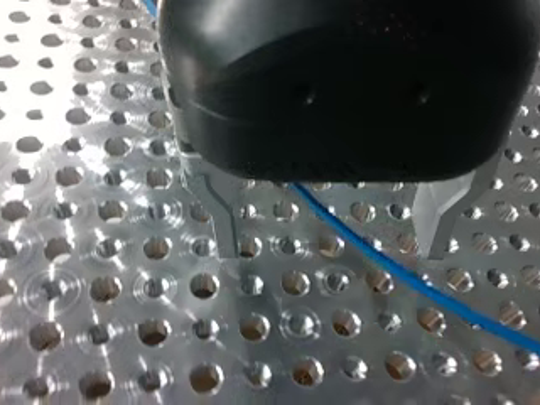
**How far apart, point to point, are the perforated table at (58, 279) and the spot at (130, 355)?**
33 mm.

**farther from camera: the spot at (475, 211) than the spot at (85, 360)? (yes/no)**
Yes.

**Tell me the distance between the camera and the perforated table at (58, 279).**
154 mm.

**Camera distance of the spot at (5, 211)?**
165 mm.

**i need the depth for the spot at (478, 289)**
170 mm.

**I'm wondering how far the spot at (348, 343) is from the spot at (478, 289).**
52 mm.

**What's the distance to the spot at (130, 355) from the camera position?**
143 mm.

